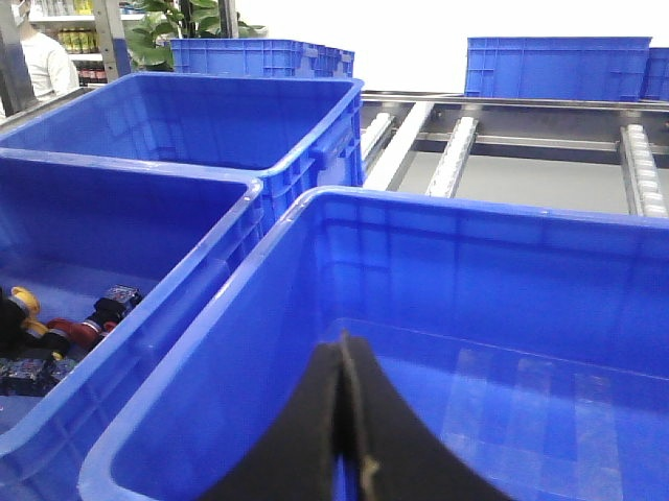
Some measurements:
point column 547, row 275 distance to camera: 447 mm
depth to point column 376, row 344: 531 mm
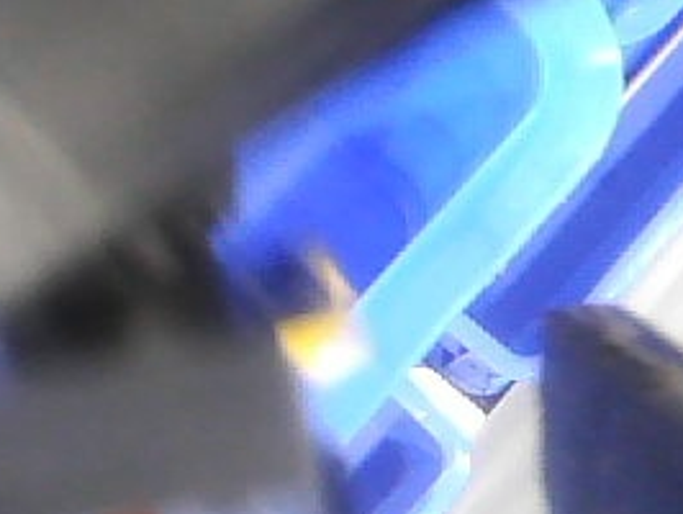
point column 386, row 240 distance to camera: 385 mm
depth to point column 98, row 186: 97 mm
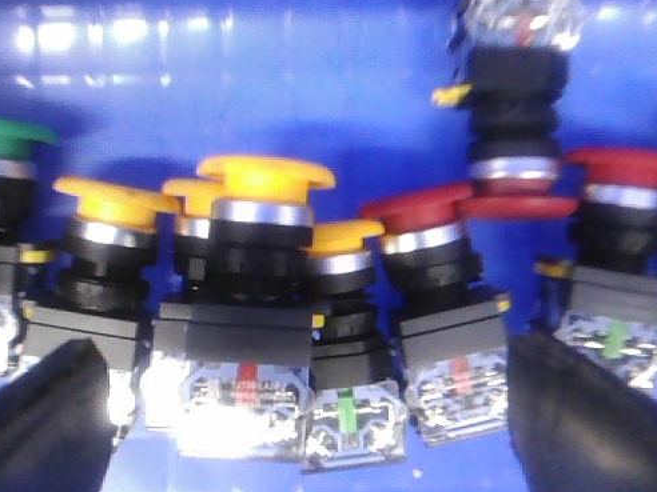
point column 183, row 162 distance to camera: 225 mm
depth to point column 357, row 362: 201 mm
